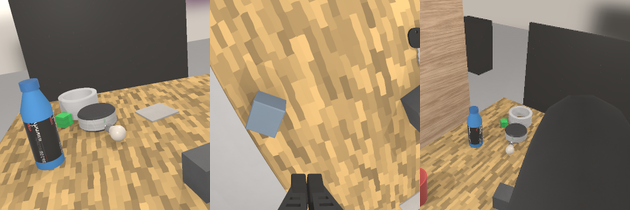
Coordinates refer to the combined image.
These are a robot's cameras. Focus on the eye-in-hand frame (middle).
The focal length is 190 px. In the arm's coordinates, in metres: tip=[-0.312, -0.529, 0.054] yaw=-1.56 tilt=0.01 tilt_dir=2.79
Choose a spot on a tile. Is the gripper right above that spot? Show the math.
Tile: pixel (416, 201)
Spot straight below the gripper: (298, 96)
Gap right in the picture: about 0.272 m
Gap up in the picture: about -0.227 m
Picture right, in the arm's axes = (cos(yaw), sin(yaw)) = (cos(-1.56), sin(-1.56)) = (0.011, -1.000)
Picture up, in the arm's axes = (-sin(yaw), cos(yaw)) = (1.000, 0.011)
Move = gap right * picture right + gap up * picture up = 0.272 * (0.011, -1.000) + (-0.227) * (1.000, 0.011) = (-0.224, -0.274) m
Target = tip + move = (-0.312, -0.529) + (-0.224, -0.274) = (-0.536, -0.803) m
Length of the move = sqrt((-0.224)^2 + (-0.274)^2) = 0.354 m
Lined up (within 0.02 m)? 0.354 >= 0.02, so no
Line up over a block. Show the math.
Block: pixel (266, 114)
Spot straight below the gripper: (298, 96)
Gap right in the picture: about -0.035 m
Gap up in the picture: about -0.008 m
Picture right, in the arm's axes = (cos(yaw), sin(yaw)) = (cos(-1.56), sin(-1.56)) = (0.011, -1.000)
Picture up, in the arm's axes = (-sin(yaw), cos(yaw)) = (1.000, 0.011)
Move = gap right * picture right + gap up * picture up = -0.035 * (0.011, -1.000) + (-0.008) * (1.000, 0.011) = (-0.008, 0.035) m
Target = tip + move = (-0.312, -0.529) + (-0.008, 0.035) = (-0.320, -0.494) m
Length of the move = sqrt((-0.008)^2 + 0.035^2) = 0.036 m
Lined up already (within 0.02 m)? 0.036 >= 0.02, so no
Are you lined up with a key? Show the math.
Key: pixel (417, 41)
Spot straight below the gripper: (298, 96)
Gap right in the picture: about 0.150 m
Gap up in the picture: about 0.084 m
Picture right, in the arm's axes = (cos(yaw), sin(yaw)) = (cos(-1.56), sin(-1.56)) = (0.011, -1.000)
Picture up, in the arm's axes = (-sin(yaw), cos(yaw)) = (1.000, 0.011)
Move = gap right * picture right + gap up * picture up = 0.150 * (0.011, -1.000) + 0.084 * (1.000, 0.011) = (0.086, -0.149) m
Target = tip + move = (-0.312, -0.529) + (0.086, -0.149) = (-0.226, -0.678) m
Length of the move = sqrt(0.086^2 + (-0.149)^2) = 0.172 m
Lined up (within 0.02 m)? 0.172 >= 0.02, so no
